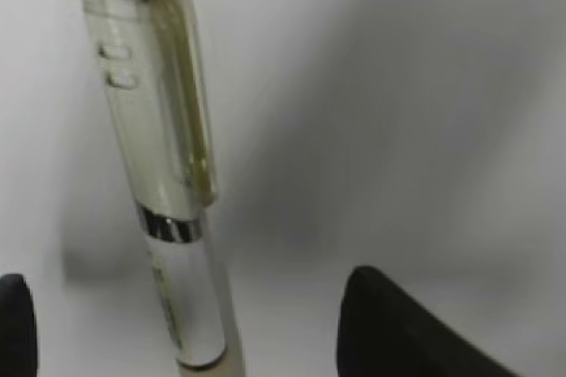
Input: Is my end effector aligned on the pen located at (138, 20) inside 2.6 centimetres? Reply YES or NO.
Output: NO
